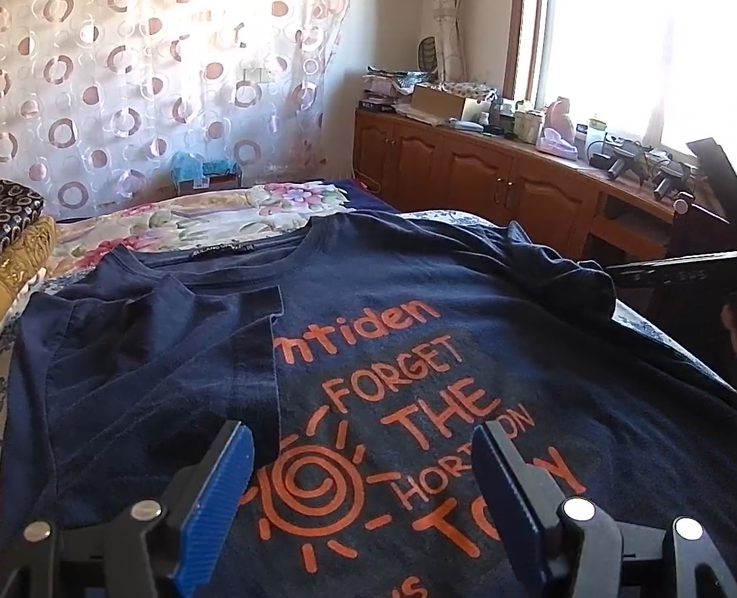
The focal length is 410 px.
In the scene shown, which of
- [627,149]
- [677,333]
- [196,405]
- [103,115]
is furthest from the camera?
[103,115]

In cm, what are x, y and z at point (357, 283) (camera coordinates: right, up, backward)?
(-0.9, 1.2, -32.5)

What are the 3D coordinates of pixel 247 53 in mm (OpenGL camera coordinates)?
(-585, 1214, -1668)

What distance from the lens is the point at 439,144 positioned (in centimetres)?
170.0

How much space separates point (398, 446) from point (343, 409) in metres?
0.037

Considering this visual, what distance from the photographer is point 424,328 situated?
0.280 m

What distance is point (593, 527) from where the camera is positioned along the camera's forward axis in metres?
0.061

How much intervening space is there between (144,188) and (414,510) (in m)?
2.037

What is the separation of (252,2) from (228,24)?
16.4 cm

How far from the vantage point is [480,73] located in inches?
72.58

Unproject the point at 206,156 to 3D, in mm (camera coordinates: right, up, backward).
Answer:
(-807, 724, -1836)

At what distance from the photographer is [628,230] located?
3.551ft

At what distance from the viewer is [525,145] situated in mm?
1472

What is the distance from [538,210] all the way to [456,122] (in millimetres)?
574

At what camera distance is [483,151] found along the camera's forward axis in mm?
1512

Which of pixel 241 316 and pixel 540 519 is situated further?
pixel 241 316

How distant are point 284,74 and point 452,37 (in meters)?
0.900

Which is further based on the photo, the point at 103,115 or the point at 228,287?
the point at 103,115

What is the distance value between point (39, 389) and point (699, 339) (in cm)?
102.7

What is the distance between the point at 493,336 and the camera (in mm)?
277

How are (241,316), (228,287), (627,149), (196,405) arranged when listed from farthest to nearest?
1. (627,149)
2. (228,287)
3. (241,316)
4. (196,405)

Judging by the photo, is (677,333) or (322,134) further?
(322,134)

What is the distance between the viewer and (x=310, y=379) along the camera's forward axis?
22.8cm
